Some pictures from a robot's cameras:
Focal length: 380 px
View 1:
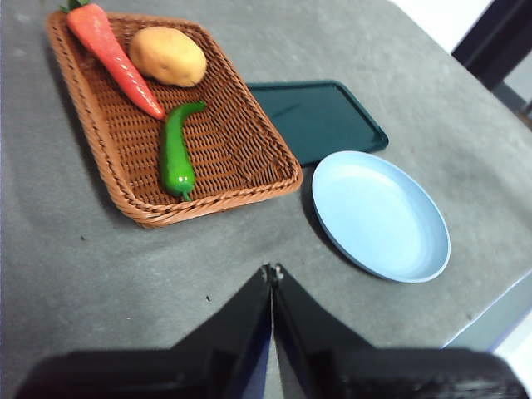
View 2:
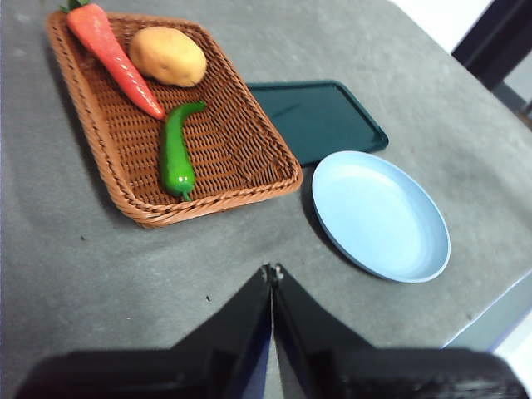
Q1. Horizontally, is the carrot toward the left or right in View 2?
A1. left

